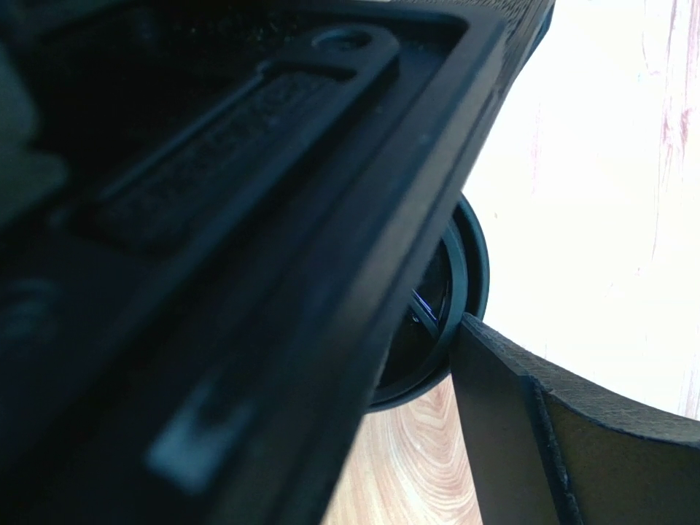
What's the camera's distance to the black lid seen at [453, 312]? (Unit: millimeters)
around 133 mm

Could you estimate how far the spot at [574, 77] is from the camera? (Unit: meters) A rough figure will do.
around 0.22 m

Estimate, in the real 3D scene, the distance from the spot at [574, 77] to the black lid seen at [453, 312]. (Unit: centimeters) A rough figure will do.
around 15 cm

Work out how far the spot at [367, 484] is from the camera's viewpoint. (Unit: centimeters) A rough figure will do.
around 26 cm

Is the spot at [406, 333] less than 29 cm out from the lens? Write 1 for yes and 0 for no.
1

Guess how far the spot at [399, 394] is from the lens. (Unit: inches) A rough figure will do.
around 6 in

